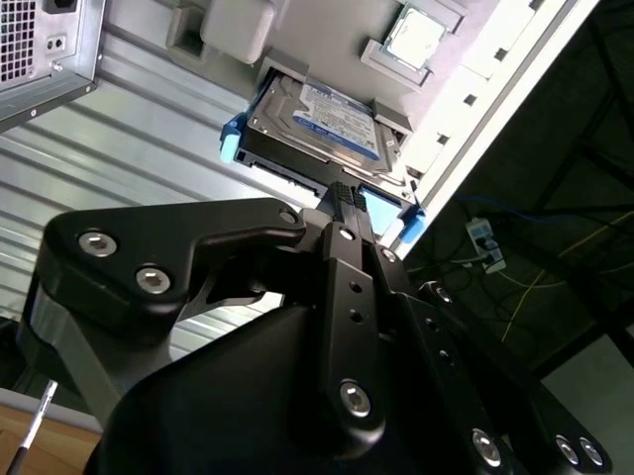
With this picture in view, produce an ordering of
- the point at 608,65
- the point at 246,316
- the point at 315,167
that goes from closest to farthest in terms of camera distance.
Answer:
the point at 315,167
the point at 246,316
the point at 608,65

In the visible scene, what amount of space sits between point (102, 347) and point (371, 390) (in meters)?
0.047

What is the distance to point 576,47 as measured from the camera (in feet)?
3.339

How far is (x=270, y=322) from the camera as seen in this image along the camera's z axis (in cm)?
8.3

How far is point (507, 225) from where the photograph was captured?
129.7 cm

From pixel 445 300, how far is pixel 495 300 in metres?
1.525

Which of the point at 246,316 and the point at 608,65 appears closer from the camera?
the point at 246,316

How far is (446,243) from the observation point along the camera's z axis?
138.3cm

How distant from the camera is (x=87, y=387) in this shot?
0.067 meters

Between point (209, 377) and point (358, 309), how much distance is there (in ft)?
0.120

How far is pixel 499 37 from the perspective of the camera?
0.306 meters

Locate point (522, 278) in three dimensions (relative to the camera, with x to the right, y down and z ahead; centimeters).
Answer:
(75.2, 15.6, 141.5)

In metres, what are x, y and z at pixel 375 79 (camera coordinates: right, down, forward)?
(0.050, -0.129, 0.321)

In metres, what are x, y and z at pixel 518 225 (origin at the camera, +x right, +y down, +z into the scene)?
(0.673, -0.035, 1.292)

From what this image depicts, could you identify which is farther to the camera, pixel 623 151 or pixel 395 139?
pixel 623 151

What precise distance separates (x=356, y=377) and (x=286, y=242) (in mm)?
50

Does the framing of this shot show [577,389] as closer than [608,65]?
No

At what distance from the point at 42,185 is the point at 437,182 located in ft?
1.323

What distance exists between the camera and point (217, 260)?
0.096 metres

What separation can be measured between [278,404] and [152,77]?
346 millimetres

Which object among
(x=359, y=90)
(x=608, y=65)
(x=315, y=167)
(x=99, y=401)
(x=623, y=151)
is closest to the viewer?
(x=99, y=401)

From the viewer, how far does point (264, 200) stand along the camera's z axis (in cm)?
11.5

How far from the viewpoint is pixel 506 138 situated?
1163 mm
